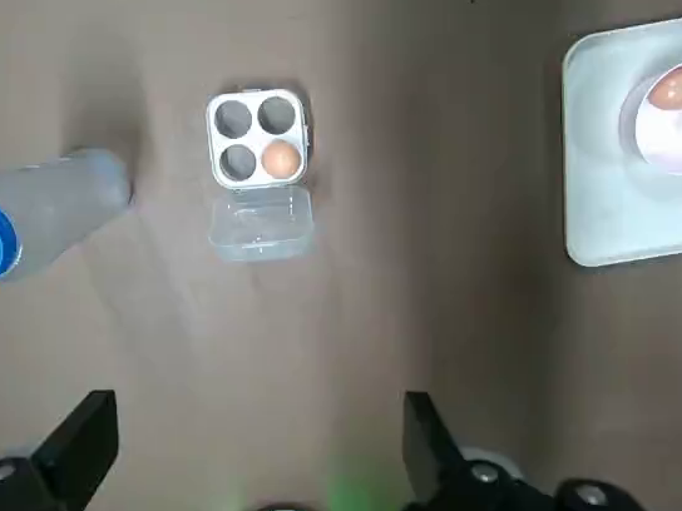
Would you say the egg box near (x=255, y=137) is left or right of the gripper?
left
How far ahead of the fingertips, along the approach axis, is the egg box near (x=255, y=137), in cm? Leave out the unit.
38
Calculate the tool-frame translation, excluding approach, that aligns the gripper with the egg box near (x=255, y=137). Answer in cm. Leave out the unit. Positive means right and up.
-3, 11
